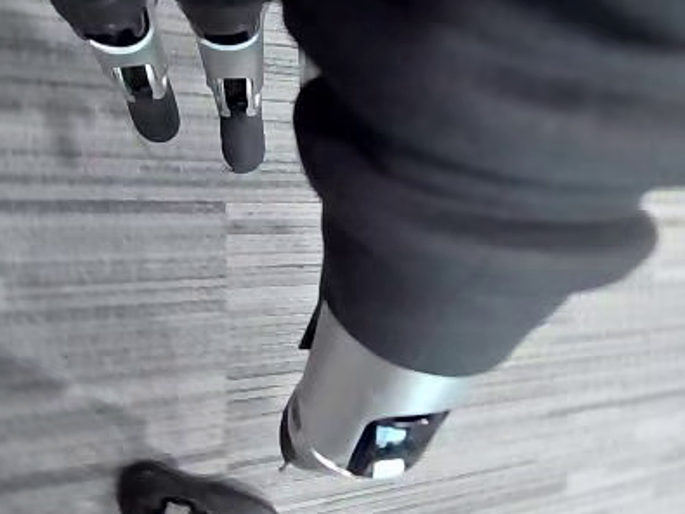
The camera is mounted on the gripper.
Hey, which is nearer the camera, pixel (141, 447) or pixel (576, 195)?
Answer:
pixel (576, 195)
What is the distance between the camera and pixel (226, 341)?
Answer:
21.9in
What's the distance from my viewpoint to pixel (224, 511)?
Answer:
22.3in
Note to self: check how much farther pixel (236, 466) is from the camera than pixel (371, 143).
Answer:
20.1in
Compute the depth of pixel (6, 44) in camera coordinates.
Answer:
17.2in
